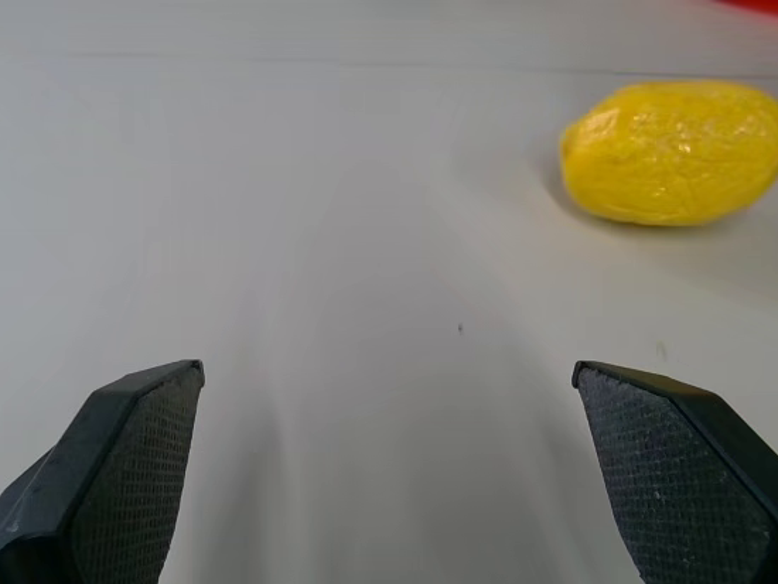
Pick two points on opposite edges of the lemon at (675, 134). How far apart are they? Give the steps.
Actual span ≈ 4.9 cm
Endpoints: (673, 82), (679, 225)
Span in pixels = √((679 - 673)² + (225 - 82)²) = 143 px
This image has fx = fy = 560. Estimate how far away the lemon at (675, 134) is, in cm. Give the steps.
Depth = focal length × actual span / span in pixels = 560 × 4.9 / 143 = 19.2 cm
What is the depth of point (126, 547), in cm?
6.9
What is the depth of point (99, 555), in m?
0.06
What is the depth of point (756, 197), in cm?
19.2
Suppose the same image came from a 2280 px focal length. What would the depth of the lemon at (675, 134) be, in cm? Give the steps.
Depth = focal length × actual span / span in pixels = 2280 × 4.9 / 143 = 78.1 cm
